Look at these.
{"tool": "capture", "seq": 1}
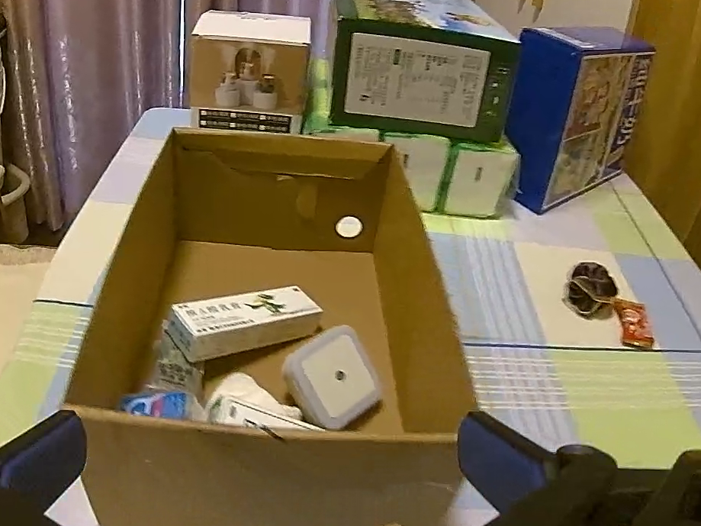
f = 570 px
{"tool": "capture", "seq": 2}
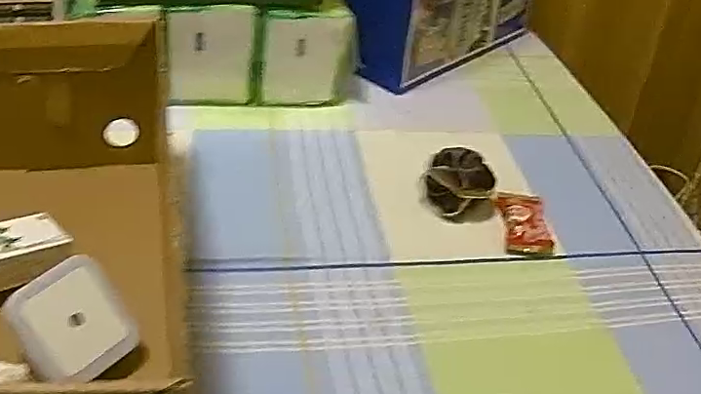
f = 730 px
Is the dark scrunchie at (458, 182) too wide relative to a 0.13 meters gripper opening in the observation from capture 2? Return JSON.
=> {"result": false}
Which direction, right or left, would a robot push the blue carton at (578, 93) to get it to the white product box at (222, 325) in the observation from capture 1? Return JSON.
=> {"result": "left"}
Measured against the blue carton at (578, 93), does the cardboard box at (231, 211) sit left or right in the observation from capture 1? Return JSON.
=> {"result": "left"}
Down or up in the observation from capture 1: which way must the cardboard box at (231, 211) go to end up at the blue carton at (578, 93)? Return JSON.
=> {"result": "up"}
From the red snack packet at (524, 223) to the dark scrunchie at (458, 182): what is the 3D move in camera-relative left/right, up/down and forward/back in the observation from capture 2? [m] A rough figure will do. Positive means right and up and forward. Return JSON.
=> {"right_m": -0.06, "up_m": 0.03, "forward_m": 0.00}
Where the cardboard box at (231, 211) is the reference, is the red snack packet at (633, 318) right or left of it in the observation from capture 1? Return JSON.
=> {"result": "right"}
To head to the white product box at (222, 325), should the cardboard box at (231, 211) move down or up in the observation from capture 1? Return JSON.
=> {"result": "down"}
